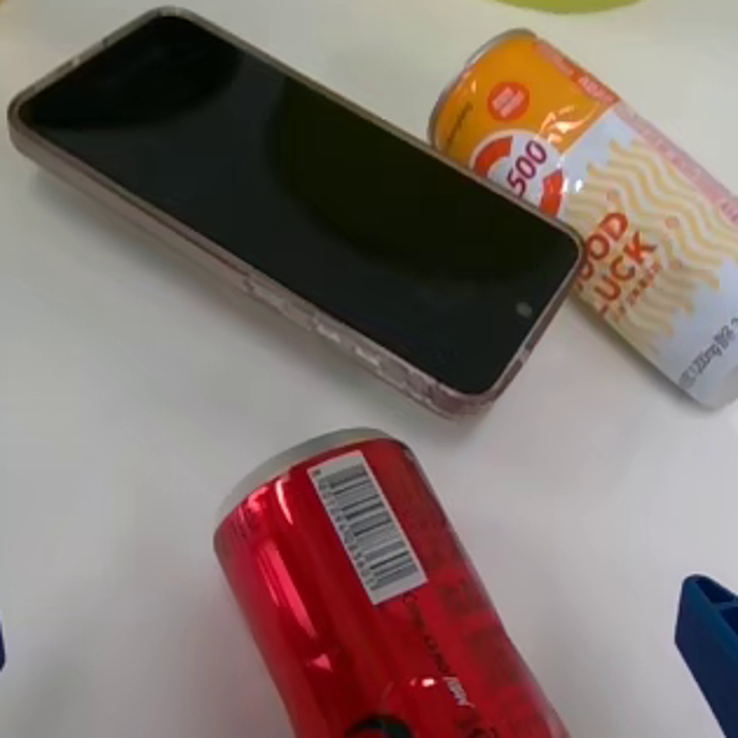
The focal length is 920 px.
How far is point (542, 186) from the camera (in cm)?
28.8
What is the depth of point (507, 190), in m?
0.281
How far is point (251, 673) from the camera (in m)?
0.222
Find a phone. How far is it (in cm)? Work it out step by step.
Position in the image: (432, 279)
Endpoints: (78, 59), (535, 340)
Size in the image = sqrt((535 - 78)^2 + (340 - 59)^2) = 536 px
Real size: about 16.1 cm
Depth = focal length * real size / size in the image = 920 * 16.1 / 536 = 27.6 cm
